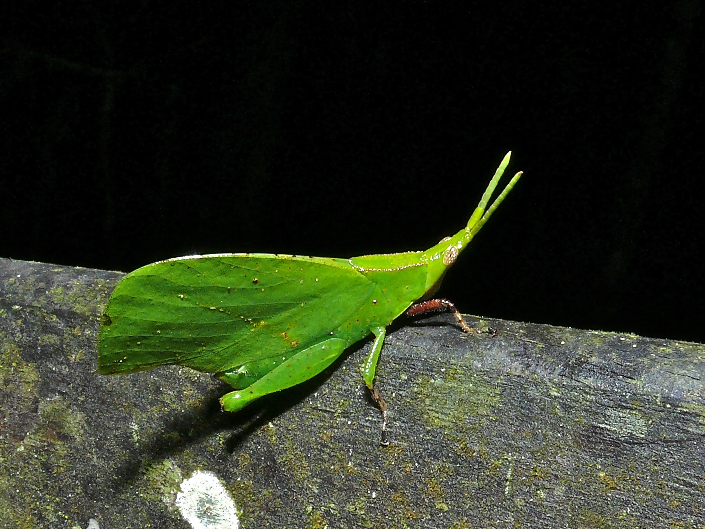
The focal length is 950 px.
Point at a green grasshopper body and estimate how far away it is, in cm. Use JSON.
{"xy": [271, 312], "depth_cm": 10.9}
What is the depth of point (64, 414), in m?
0.119
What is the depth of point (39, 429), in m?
0.120
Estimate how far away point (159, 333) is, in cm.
10.5
